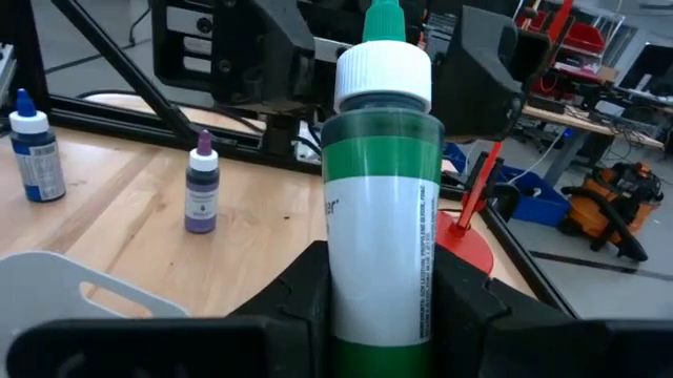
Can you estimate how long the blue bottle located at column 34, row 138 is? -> 4.6 inches.
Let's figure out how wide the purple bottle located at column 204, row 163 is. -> 1.2 inches.
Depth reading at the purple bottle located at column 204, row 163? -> 13.5 inches.
